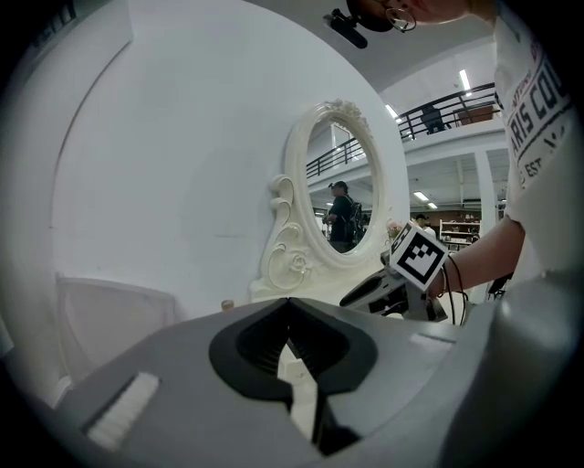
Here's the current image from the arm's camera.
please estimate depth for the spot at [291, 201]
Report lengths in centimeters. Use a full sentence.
The estimated depth of the spot at [291, 201] from the camera is 36.4 cm.
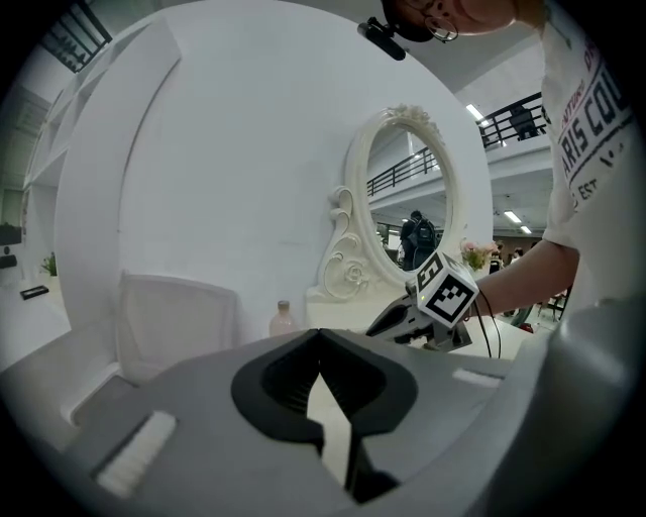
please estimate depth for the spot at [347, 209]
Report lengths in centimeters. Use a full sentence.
The estimated depth of the spot at [347, 209] from the camera is 40.4 cm.
